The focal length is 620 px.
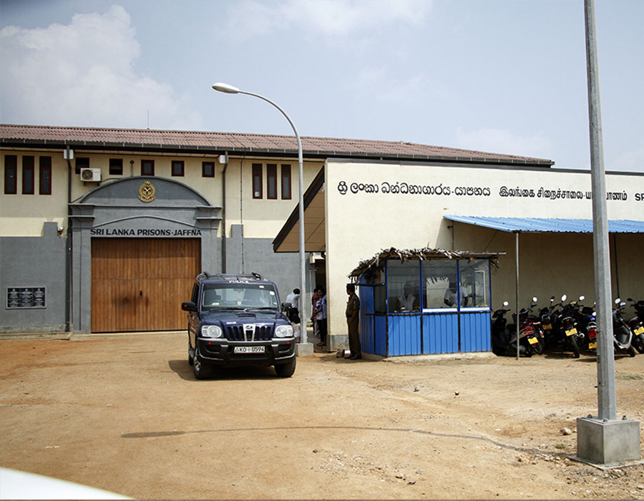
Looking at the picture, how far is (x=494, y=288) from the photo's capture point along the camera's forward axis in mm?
17156

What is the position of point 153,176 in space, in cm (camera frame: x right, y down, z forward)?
(-656, -288, 2430)

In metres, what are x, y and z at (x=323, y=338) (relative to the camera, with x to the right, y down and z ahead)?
(0.03, 2.49, 17.56)

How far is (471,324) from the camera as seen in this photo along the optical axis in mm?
14570

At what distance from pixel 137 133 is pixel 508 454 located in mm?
24747

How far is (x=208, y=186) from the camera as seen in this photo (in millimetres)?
24891

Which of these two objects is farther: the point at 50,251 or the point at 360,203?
the point at 50,251

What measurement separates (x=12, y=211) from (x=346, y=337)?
1480 centimetres

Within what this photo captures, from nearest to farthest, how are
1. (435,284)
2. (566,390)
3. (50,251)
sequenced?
(566,390)
(435,284)
(50,251)

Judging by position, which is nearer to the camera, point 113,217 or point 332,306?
point 332,306

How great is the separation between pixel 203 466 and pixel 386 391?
493 centimetres

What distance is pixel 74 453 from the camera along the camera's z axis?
20.6 ft

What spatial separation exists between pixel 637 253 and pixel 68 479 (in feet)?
59.5

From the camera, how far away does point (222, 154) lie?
972 inches

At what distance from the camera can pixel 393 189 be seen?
16.7 metres

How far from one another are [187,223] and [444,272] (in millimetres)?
12867

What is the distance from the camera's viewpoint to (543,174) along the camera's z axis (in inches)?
726

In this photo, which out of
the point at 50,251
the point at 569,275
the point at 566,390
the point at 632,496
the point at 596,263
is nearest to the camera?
the point at 632,496

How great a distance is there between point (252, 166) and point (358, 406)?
18015 mm

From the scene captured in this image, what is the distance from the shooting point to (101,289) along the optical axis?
23812mm

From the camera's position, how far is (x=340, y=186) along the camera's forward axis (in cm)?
1605

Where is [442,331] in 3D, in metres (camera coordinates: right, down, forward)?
(2.75, 1.83, 14.23)

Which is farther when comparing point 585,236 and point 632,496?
point 585,236
